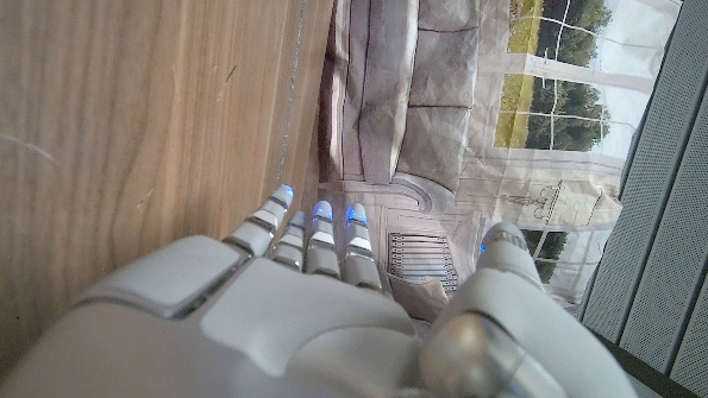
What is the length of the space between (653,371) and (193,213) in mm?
1767

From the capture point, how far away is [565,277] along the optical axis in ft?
2.36

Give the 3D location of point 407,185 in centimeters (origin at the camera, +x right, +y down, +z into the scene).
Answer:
(13.9, -3.0, 69.2)

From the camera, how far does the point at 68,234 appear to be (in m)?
0.10

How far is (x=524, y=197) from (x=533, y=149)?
4.27 inches

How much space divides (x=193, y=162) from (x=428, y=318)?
26.70 inches

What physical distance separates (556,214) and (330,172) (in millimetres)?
563

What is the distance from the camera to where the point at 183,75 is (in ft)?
0.51

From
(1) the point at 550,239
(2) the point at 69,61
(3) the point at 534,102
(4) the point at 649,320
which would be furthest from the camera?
(4) the point at 649,320

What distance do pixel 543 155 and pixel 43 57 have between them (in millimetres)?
762

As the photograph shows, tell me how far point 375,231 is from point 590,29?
66.3 cm

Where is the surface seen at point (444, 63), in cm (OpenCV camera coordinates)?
(21.8, -30.2, 65.6)

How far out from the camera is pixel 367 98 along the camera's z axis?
2.248ft

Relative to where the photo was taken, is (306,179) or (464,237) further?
(464,237)

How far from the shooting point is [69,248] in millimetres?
102

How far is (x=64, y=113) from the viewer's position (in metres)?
0.09

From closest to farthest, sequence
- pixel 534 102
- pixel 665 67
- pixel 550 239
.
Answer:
1. pixel 534 102
2. pixel 550 239
3. pixel 665 67

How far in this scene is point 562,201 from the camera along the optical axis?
64.2 centimetres

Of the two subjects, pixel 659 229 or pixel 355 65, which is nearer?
pixel 355 65

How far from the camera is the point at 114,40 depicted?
109mm

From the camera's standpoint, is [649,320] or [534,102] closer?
[534,102]

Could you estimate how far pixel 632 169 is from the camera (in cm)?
132.1

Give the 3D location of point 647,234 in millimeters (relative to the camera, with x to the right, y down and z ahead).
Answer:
(1352, 154, 1221)
